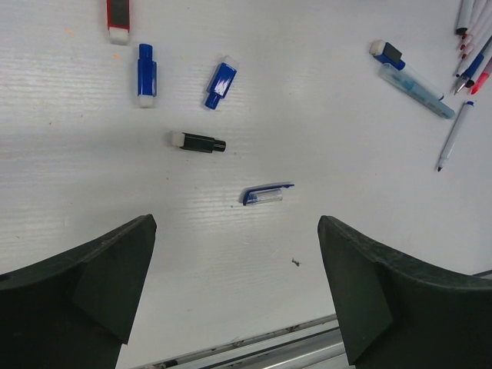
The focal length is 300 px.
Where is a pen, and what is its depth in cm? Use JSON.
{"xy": [467, 107], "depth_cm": 34.5}
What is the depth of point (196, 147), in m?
0.222
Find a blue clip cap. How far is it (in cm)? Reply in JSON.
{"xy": [226, 71], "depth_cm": 22.0}
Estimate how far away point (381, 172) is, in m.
0.315
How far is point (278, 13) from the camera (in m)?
0.237
